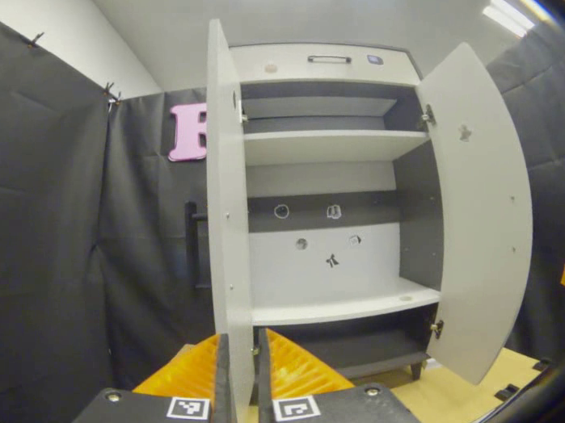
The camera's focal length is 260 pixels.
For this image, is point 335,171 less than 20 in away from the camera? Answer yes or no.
yes
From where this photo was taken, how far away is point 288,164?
around 19.0 cm
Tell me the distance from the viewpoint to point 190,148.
around 24.5 cm
